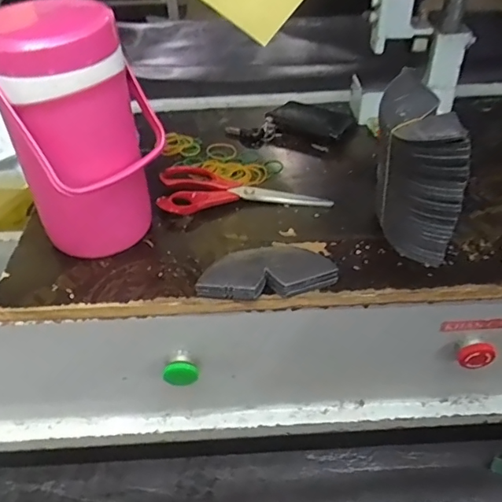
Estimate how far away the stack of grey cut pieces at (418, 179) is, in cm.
52.3
